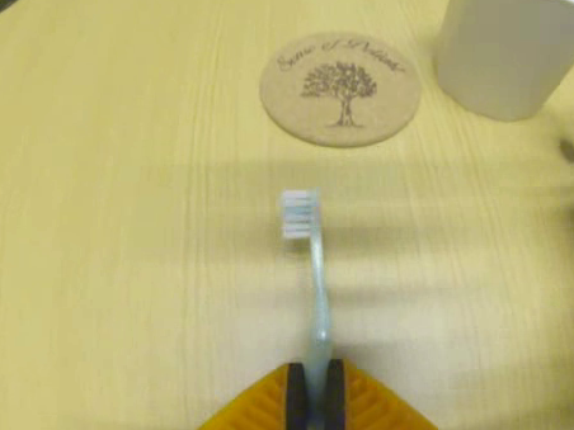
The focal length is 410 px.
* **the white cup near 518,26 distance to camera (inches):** 5.4
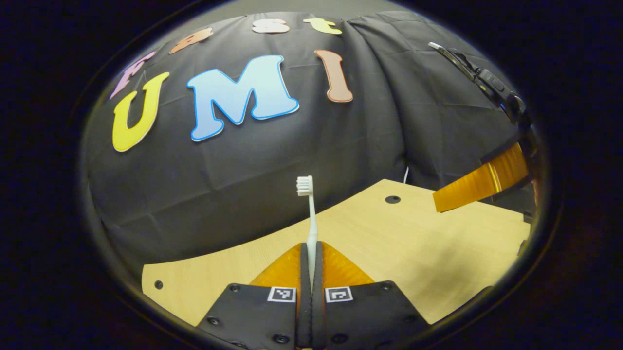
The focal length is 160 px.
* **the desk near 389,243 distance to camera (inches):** 13.8
